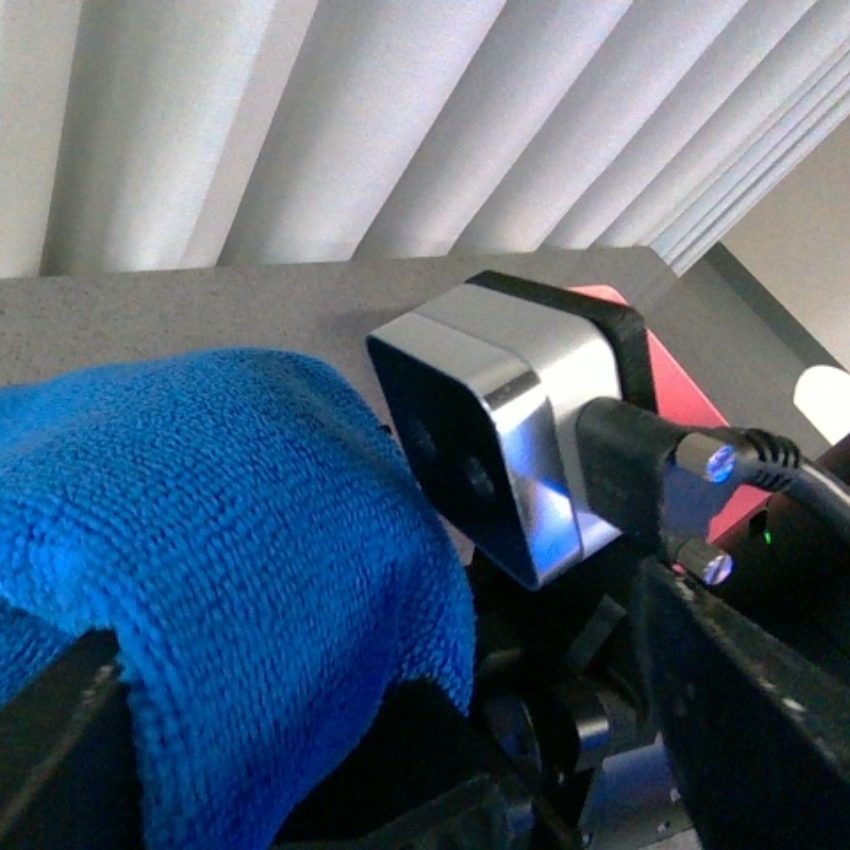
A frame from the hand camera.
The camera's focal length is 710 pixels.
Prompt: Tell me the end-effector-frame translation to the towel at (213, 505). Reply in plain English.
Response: I'd say 2.8 centimeters left, 1.0 centimeters up and 0.5 centimeters forward.

